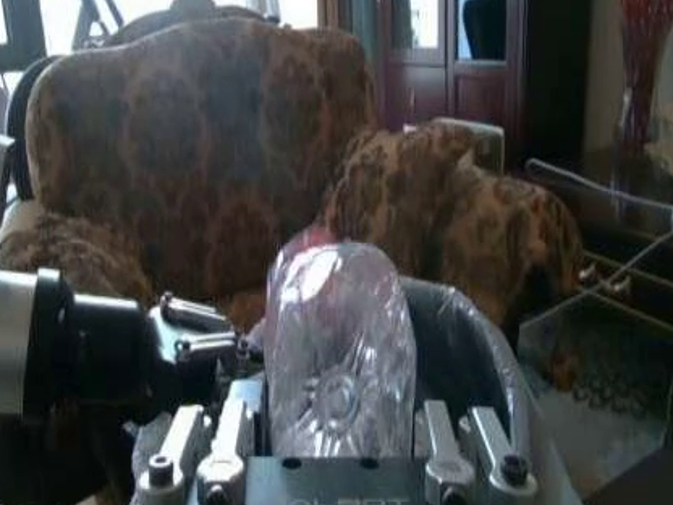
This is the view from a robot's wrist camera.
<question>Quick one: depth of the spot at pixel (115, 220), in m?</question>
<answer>1.246 m.</answer>
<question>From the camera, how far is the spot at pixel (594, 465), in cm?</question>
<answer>156.9 cm.</answer>
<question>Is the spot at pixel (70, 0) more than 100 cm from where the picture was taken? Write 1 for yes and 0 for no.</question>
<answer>1</answer>
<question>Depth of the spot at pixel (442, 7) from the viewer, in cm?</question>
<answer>257.1 cm.</answer>
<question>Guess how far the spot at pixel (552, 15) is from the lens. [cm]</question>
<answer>227.2 cm.</answer>
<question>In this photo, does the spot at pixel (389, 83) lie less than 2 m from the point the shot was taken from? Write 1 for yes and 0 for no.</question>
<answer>0</answer>
